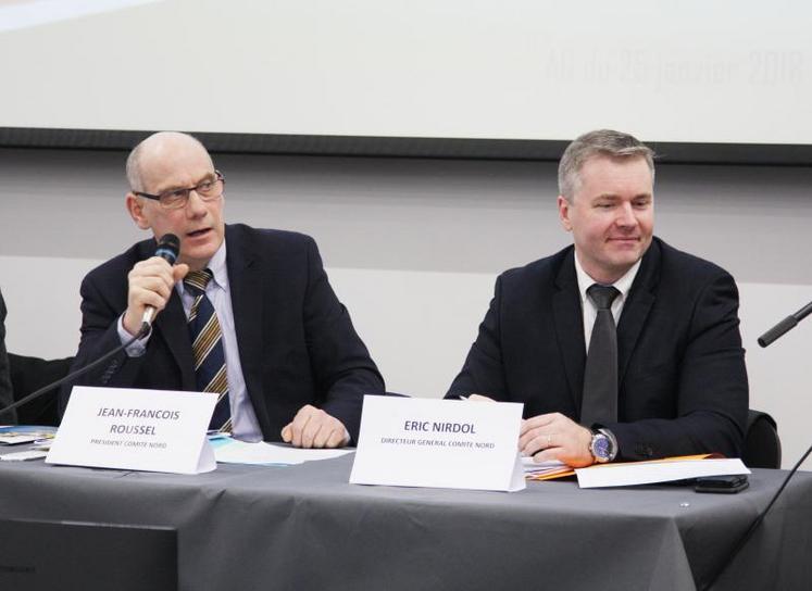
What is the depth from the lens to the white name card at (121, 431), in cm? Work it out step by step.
Edge pixels: (48, 450), (216, 460)
Physical size parallel to the image plane ≈ 22.5 cm
Size in the image = √((216 − 48)² + (460 − 450)²) = 168 px
Focal length ≈ 2710 px
Distance = focal length × physical size ÷ size in the image = 2710 × 22.5 ÷ 168 = 362.9 cm
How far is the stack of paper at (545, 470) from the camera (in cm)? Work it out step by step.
Edge pixels: (523, 469), (574, 471)
Physical size parallel to the image plane ≈ 6.9 cm
Size in the image = √((574 − 523)² + (471 − 469)²) = 51 px
Distance = focal length × physical size ÷ size in the image = 2710 × 6.9 ÷ 51 = 366.6 cm
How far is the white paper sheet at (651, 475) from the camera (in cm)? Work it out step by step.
Edge pixels: (576, 479), (744, 464)
Physical size parallel to the image plane ≈ 21.9 cm
Size in the image = √((744 − 576)² + (479 − 464)²) = 169 px
Distance = focal length × physical size ÷ size in the image = 2710 × 21.9 ÷ 169 = 351.2 cm
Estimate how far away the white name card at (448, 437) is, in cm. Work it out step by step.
Edge pixels: (355, 450), (522, 459)
Physical size parallel to the image plane ≈ 21.5 cm
Size in the image = √((522 − 355)² + (459 − 450)²) = 167 px
Distance = focal length × physical size ÷ size in the image = 2710 × 21.5 ÷ 167 = 348.9 cm
